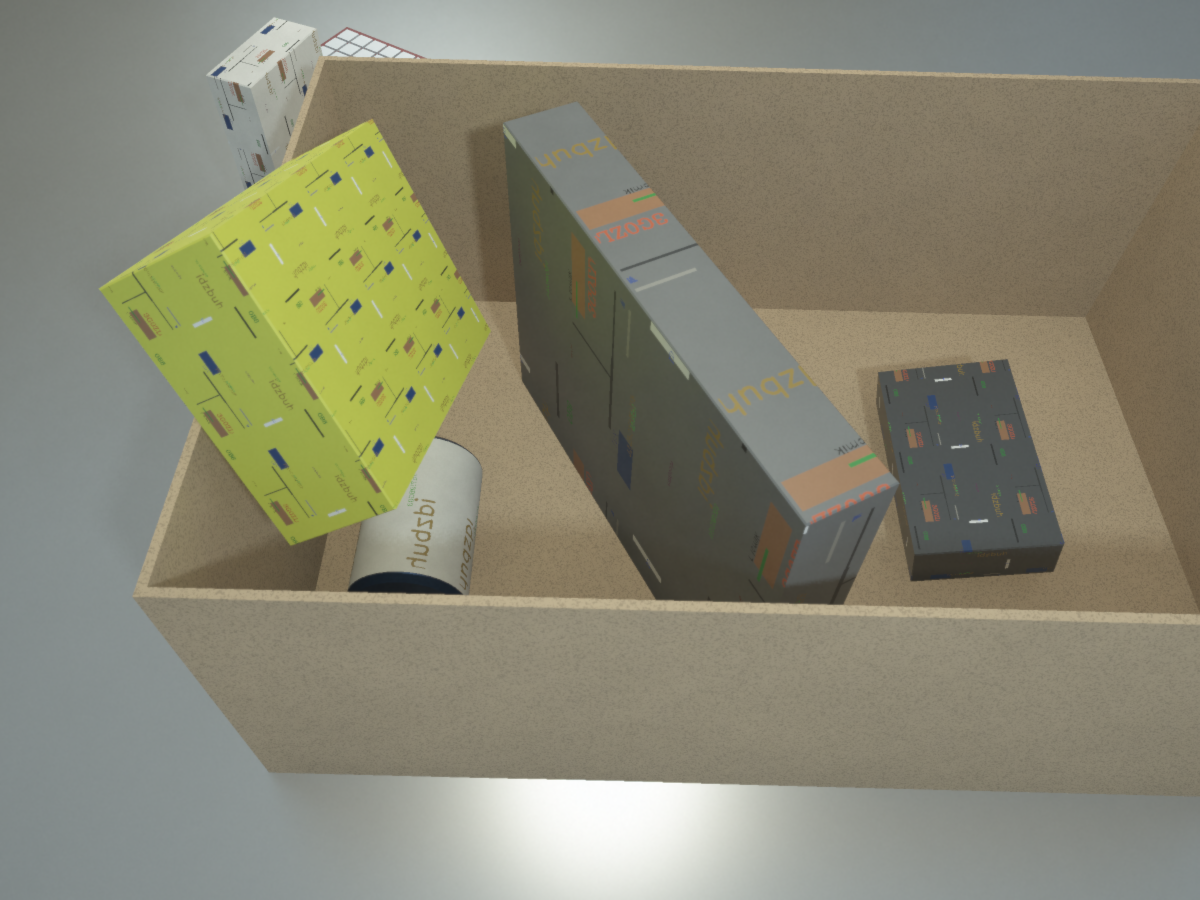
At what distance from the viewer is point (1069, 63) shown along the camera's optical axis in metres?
1.045

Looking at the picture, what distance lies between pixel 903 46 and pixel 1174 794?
80.6 cm

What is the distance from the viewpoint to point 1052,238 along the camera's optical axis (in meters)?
0.745

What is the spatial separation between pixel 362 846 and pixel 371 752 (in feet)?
0.187

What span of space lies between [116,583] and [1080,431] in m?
0.704

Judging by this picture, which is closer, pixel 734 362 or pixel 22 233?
pixel 734 362

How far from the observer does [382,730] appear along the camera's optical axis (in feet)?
1.700

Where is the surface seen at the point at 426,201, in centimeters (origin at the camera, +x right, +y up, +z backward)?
(-13.0, 18.7, -72.9)

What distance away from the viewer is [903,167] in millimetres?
696

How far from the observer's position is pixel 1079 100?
2.131ft

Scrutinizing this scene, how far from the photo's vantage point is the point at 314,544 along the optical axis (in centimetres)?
64.2

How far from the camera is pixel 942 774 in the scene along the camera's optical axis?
55.6 cm

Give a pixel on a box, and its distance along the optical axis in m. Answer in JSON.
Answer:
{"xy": [966, 473], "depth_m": 0.659}

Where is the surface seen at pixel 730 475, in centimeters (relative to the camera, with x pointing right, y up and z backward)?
(6.2, -1.2, -45.9)

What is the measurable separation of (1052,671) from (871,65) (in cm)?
78.9

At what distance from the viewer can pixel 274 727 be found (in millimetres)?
518

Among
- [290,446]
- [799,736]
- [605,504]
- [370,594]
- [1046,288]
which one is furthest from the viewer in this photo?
[1046,288]

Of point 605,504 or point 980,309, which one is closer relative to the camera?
point 605,504
